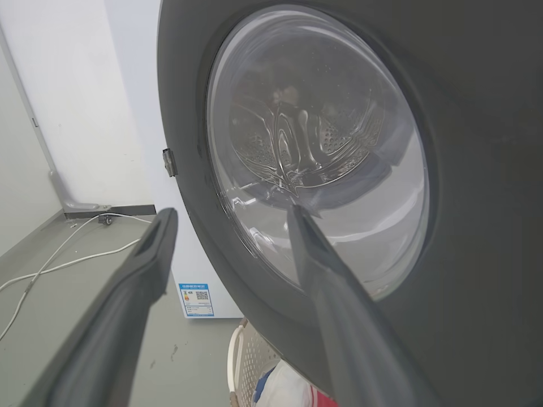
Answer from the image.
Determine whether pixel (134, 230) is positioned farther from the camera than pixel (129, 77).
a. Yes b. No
a. Yes
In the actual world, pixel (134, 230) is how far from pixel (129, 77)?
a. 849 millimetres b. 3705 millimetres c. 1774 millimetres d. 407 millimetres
a. 849 millimetres
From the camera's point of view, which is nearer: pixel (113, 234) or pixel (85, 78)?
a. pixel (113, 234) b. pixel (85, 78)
b. pixel (85, 78)
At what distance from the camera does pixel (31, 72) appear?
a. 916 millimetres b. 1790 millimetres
a. 916 millimetres
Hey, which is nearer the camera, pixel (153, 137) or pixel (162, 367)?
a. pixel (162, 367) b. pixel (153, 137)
b. pixel (153, 137)
